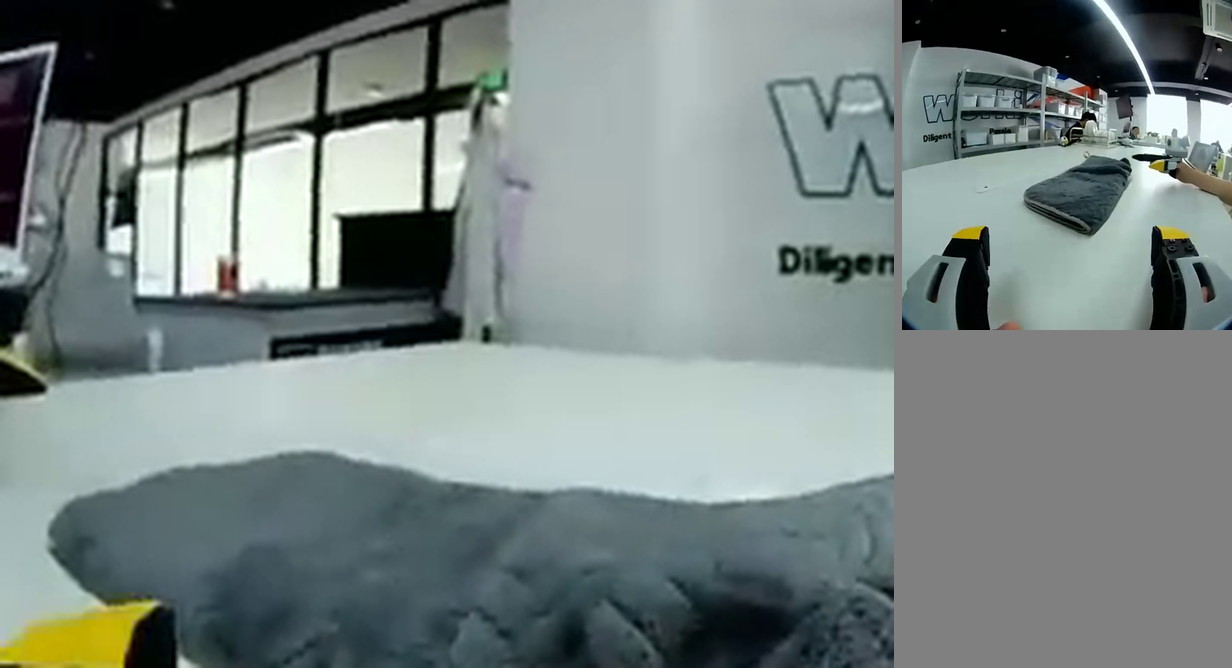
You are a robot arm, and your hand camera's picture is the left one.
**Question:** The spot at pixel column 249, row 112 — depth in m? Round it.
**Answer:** 5.3 meters

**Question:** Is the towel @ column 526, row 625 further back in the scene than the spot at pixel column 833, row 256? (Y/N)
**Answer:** N

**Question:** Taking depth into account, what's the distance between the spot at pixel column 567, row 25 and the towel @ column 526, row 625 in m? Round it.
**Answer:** 2.9 meters

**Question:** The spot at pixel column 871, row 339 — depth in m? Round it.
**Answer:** 2.3 meters

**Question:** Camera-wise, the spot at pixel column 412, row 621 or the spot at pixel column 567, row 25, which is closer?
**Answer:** the spot at pixel column 412, row 621

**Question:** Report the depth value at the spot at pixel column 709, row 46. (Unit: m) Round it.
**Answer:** 2.6 meters

